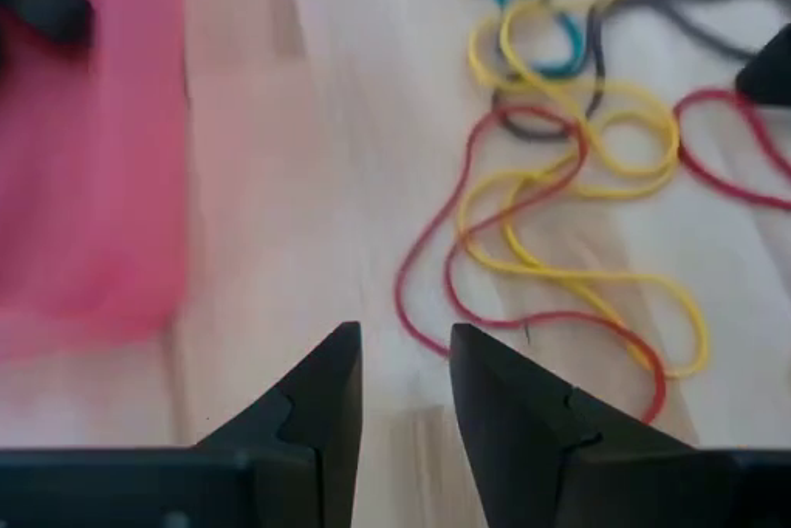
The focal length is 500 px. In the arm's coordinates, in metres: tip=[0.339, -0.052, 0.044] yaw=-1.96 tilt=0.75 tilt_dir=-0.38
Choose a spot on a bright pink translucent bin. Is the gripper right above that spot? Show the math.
Bright pink translucent bin: at (53, 274)
Where the gripper would land: (399, 375)
Gap right in the picture: about -0.108 m
Gap up in the picture: about 0.030 m
Picture right, in the arm's axes = (cos(yaw), sin(yaw)) = (cos(-1.96), sin(-1.96)) = (-0.379, -0.925)
Picture up, in the arm's axes = (-sin(yaw), cos(yaw)) = (0.925, -0.379)
Move = gap right * picture right + gap up * picture up = -0.108 * (-0.379, -0.925) + 0.030 * (0.925, -0.379) = (0.069, 0.089) m
Target = tip + move = (0.339, -0.052) + (0.069, 0.089) = (0.408, 0.037) m
Distance to move = sqrt(0.069^2 + 0.089^2) = 0.113 m
Lined up (within 0.02 m)? 0.113 >= 0.02, so no
